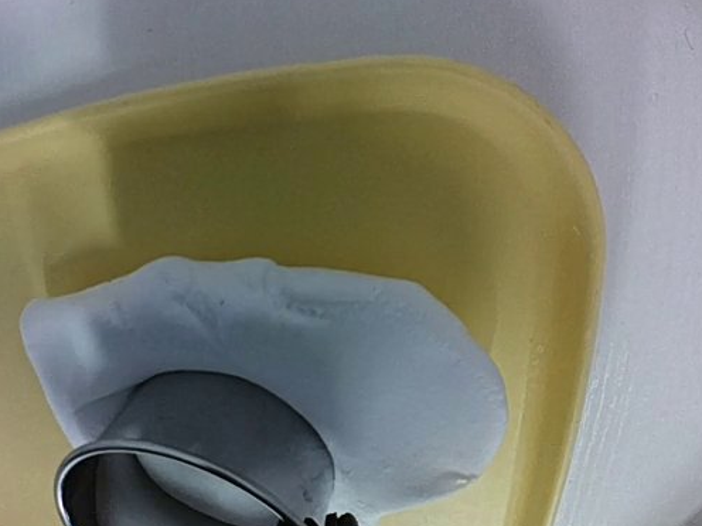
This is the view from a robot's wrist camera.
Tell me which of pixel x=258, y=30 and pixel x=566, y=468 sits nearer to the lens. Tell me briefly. In the depth comparison of pixel x=258, y=30 and pixel x=566, y=468, the closer one is pixel x=258, y=30.
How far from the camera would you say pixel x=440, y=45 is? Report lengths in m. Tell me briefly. Pixel x=440, y=45 is at a depth of 0.079 m.
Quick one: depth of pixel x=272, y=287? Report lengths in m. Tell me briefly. Pixel x=272, y=287 sits 0.082 m from the camera.
